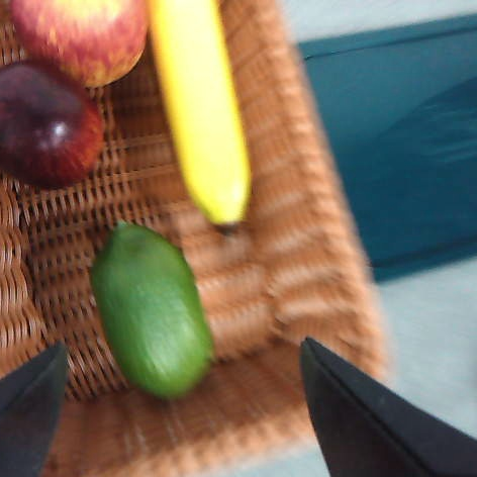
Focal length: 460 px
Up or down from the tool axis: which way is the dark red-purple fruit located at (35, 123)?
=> up
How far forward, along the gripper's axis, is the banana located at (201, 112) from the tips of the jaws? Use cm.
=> 14.8
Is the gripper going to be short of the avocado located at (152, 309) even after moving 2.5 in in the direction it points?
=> Yes
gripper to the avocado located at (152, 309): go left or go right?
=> left
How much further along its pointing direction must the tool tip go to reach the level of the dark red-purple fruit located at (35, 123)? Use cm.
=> 11.4
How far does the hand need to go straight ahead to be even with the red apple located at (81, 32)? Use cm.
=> 13.9
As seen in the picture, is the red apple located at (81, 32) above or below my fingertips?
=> Above
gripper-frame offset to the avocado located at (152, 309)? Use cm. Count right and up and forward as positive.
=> -1.6, -3.1, 8.1
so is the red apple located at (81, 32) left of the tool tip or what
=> Yes
